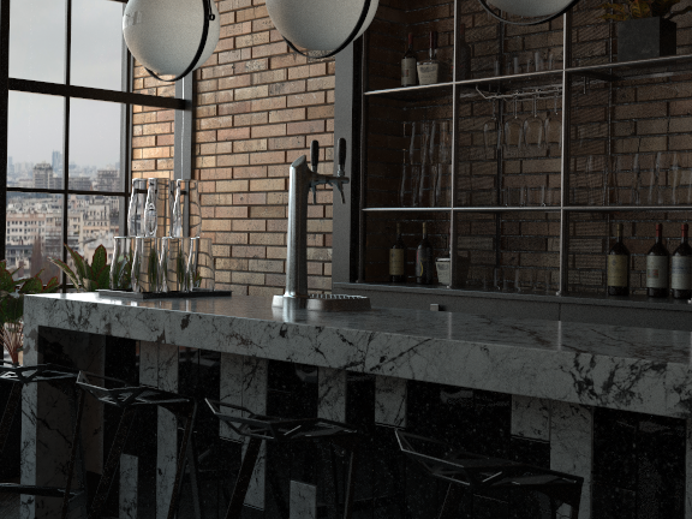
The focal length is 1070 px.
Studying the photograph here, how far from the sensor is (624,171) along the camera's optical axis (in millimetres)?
4484

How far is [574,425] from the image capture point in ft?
7.94

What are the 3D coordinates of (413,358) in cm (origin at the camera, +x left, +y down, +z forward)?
(-15, 23, 246)

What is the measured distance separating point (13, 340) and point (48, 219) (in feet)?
2.49

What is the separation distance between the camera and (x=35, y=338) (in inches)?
142

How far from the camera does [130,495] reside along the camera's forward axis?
3.58 meters

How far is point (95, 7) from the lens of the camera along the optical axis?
5.66 m

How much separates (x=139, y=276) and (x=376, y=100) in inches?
83.3

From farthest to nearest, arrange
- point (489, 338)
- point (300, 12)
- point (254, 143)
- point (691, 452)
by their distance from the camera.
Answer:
point (254, 143) > point (300, 12) > point (489, 338) > point (691, 452)

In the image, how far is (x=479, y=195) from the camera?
5027 millimetres

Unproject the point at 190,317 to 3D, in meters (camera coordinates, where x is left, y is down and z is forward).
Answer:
(0.45, 0.17, 3.03)

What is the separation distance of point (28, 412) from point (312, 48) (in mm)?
1619

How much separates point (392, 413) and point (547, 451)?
1.51 feet

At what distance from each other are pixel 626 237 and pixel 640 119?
51 centimetres

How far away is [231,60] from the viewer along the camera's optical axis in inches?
231

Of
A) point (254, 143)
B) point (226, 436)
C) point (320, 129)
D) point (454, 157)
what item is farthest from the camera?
point (254, 143)

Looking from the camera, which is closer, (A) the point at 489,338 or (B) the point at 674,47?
(A) the point at 489,338

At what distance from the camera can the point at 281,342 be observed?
277 cm

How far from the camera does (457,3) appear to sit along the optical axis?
15.9 ft

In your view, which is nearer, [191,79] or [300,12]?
[300,12]

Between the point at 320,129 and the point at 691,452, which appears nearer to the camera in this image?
the point at 691,452

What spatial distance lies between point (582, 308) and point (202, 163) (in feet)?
8.47

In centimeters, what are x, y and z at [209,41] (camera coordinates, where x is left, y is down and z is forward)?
(46, -74, 359)
